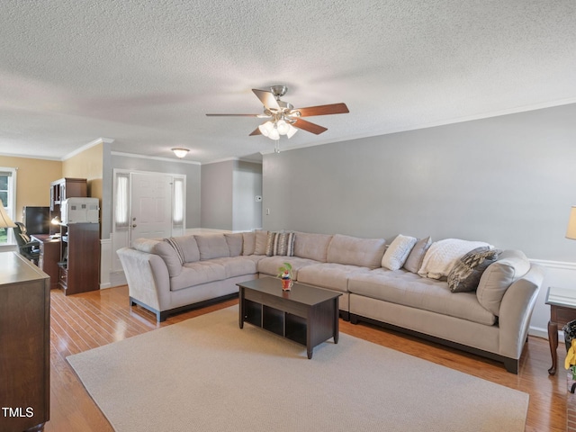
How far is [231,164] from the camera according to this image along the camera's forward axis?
23.5ft

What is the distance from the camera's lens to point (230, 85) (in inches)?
112

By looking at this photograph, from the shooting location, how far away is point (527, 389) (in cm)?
236

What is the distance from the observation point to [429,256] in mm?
3691

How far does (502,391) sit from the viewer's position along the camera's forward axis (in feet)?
7.61

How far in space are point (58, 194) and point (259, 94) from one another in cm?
540

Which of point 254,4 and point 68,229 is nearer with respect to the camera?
point 254,4

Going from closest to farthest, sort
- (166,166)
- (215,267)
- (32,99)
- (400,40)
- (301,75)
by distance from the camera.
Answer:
(400,40)
(301,75)
(32,99)
(215,267)
(166,166)

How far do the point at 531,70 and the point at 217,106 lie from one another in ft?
9.67

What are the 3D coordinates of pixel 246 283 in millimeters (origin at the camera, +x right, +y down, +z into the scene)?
(-486, 779, 3543)

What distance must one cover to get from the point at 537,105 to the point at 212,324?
4362 mm

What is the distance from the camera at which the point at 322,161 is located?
5371mm

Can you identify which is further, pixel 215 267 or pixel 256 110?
pixel 215 267

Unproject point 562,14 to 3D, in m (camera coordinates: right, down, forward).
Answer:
(1.61, -1.18, 1.80)

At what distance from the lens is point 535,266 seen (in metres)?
3.14

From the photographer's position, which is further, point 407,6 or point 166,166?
point 166,166

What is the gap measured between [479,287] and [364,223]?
7.02 ft

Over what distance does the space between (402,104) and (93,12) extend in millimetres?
2907

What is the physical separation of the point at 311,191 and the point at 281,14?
12.6 ft

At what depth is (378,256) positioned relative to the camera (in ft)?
14.2

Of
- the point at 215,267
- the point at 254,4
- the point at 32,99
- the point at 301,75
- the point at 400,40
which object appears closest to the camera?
the point at 254,4

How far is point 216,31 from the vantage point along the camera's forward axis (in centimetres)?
198

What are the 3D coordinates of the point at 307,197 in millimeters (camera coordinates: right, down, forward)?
(357, -340, 5621)
